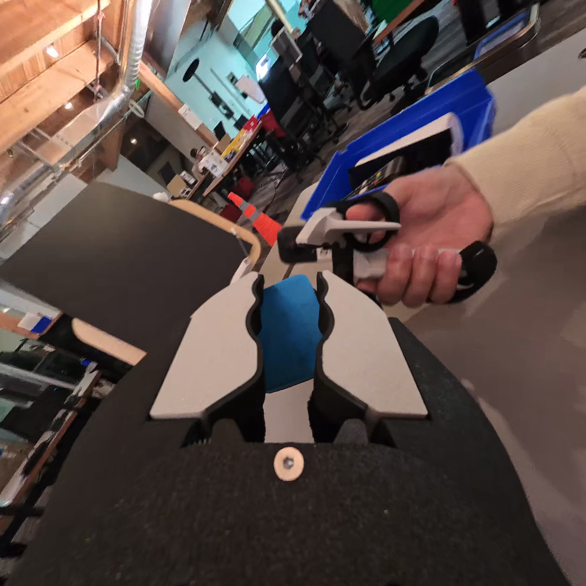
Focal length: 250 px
(1) nearer the camera? the point at (34, 31) or the point at (389, 85)
Reply in plain English.
Solution: Of the point at (34, 31) and the point at (389, 85), the shallower in depth is the point at (389, 85).
(2) Pick the nearer of the point at (238, 142) and the point at (338, 48). Reply in plain English.
Solution: Between the point at (238, 142) and the point at (338, 48), the lens is nearest to the point at (338, 48).
(3) Depth of the point at (509, 315) from the viewer in meters? Reply in plain English.
Solution: In this image, the depth of the point at (509, 315) is roughly 0.26 m.
(4) What's the camera's distance to the point at (514, 99) in meters? Reply in plain English.
Solution: Looking through the camera, the point at (514, 99) is about 0.42 m away.
(5) Tell me the distance from the viewpoint to the point at (304, 12). (Unit: meters) Reply in plain English.
Solution: As far as I can tell, the point at (304, 12) is 3.02 m from the camera.
